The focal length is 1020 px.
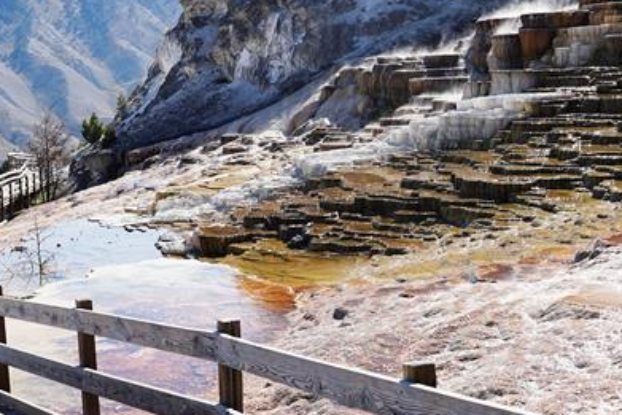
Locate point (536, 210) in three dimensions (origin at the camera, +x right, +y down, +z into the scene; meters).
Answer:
(3.54, 0.04, 16.09)

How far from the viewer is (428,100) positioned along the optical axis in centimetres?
2888

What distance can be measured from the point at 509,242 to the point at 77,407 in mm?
6838

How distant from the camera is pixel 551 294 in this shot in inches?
392

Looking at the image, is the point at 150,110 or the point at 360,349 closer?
the point at 360,349

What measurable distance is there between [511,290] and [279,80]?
3567 cm

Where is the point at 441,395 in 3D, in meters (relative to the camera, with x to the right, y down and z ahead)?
(0.50, 0.71, 3.96)

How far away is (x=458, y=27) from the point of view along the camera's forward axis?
43.9 meters

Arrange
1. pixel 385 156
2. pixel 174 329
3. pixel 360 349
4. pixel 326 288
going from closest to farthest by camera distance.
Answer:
pixel 174 329
pixel 360 349
pixel 326 288
pixel 385 156

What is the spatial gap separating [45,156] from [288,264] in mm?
27548

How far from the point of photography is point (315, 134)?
1226 inches

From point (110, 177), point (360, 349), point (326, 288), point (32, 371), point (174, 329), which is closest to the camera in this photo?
point (174, 329)

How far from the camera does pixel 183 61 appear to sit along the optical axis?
164 ft

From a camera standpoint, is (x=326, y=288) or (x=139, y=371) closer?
(x=139, y=371)

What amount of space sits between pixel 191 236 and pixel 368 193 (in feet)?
11.8

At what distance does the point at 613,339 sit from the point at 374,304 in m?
3.98

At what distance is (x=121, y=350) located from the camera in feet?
39.4

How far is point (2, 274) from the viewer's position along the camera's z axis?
1802 cm

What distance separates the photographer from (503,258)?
1307cm

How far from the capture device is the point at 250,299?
14.5 metres

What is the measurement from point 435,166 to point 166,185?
981 cm

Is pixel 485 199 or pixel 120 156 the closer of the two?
pixel 485 199

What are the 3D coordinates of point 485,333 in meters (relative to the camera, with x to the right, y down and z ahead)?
(1.56, 1.11, 9.21)
